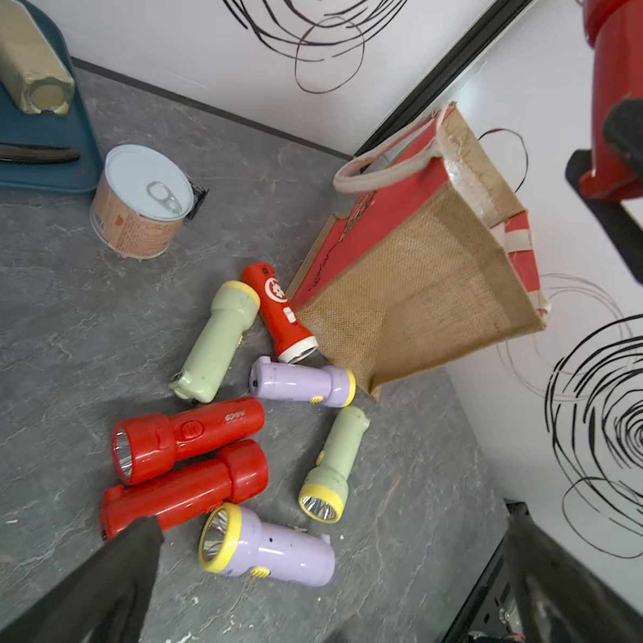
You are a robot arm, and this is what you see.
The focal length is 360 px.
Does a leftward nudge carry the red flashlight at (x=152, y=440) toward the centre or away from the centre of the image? Away from the centre.
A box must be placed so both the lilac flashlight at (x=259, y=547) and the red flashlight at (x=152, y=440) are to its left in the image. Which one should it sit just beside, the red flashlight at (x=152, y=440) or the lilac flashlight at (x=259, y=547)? The lilac flashlight.
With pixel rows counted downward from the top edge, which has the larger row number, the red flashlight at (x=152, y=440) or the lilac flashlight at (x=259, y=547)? The lilac flashlight.
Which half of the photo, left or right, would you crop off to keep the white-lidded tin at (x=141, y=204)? Right.
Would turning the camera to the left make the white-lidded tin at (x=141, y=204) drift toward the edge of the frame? No.
